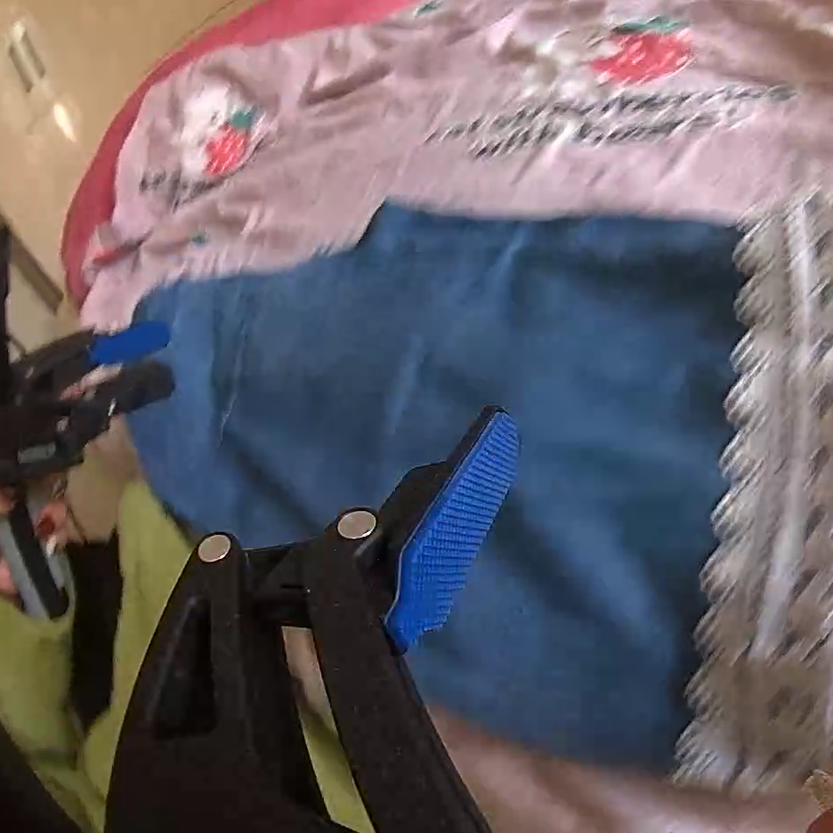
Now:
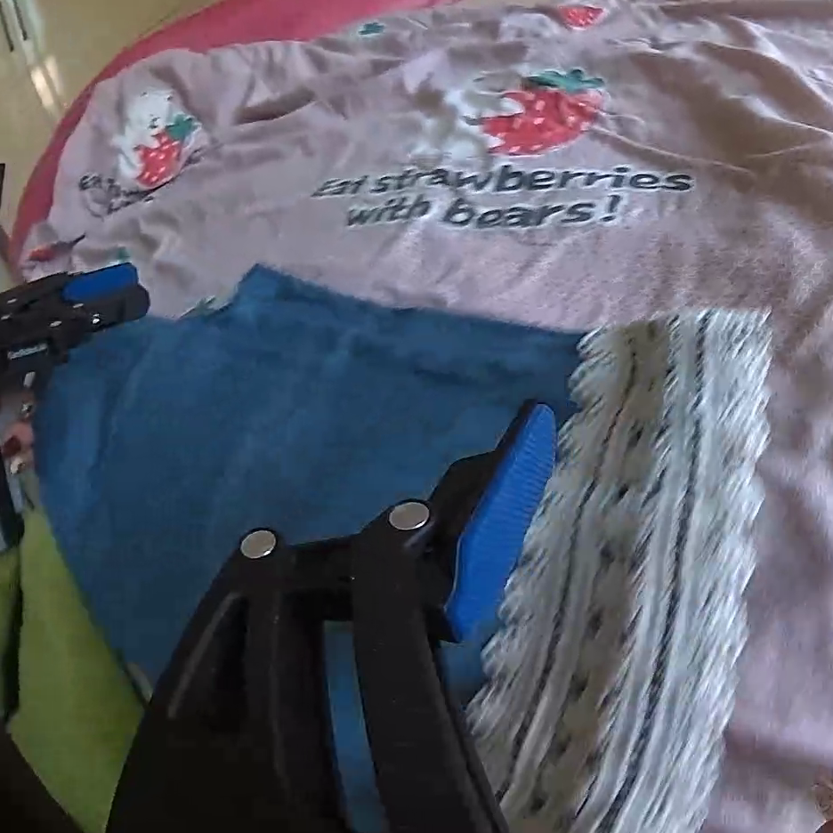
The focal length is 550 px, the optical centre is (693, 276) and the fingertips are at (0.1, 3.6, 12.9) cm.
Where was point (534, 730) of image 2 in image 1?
[778, 572]
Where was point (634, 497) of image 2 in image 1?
out of view
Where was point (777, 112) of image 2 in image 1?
out of view
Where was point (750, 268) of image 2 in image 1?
out of view
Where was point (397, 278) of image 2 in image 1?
[545, 189]
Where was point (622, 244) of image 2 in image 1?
[749, 139]
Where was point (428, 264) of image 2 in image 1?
[574, 175]
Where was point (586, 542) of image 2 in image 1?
[801, 392]
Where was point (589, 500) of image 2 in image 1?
[794, 355]
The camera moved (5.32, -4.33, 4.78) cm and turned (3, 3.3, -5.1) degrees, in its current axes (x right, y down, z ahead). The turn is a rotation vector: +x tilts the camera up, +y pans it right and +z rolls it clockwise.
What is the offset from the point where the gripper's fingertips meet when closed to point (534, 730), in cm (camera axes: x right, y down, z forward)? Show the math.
In image 1: (778, 572)
Lens distortion: too large to triangulate
Estimated depth ≈ 10.5 cm
Right of the camera ≈ -4.3 cm
Down from the camera ≈ 12.2 cm
From the fingertips = (right, down, depth) - fingertips = (-4.3, 12.2, 10.5) - (0.1, 3.6, 12.9) = (-4.4, 8.6, -2.4) cm
Would closing now pinch that exact spot? no
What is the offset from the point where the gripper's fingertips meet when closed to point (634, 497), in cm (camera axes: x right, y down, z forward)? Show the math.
In image 1: out of view, so can't triangulate
Estimated depth ≈ 13.7 cm
Right of the camera ≈ -1.6 cm
Down from the camera ≈ 5.9 cm
From the fingertips = (right, down, depth) - fingertips = (-1.6, 5.9, 13.7) - (0.1, 3.6, 12.9) = (-1.7, 2.3, 0.8) cm
Would closing now pinch that exact spot? no
